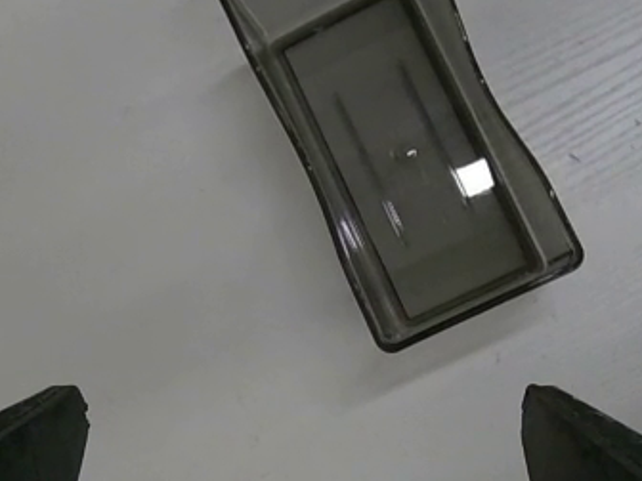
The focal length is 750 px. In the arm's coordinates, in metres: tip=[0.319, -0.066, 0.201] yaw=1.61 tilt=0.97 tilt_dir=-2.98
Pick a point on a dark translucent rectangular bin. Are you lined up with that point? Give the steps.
Dark translucent rectangular bin: pixel (442, 209)
Going straight down, the gripper lands at: (389, 384)
Gap right in the image ~ 0.024 m
Gap up in the image ~ 0.078 m
Image right, in the arm's axes = (cos(yaw), sin(yaw)) = (cos(1.61), sin(1.61)) = (-0.039, 0.999)
Image up, in the arm's axes = (-sin(yaw), cos(yaw)) = (-0.999, -0.039)
Move = gap right * image right + gap up * image up = 0.024 * (-0.039, 0.999) + 0.078 * (-0.999, -0.039) = (-0.079, 0.021) m
Target = tip + move = (0.319, -0.066) + (-0.079, 0.021) = (0.240, -0.045) m
Distance to move = sqrt((-0.079)**2 + 0.021**2) = 0.082 m
Lined up (within 0.02 m)? 0.082 >= 0.02, so no
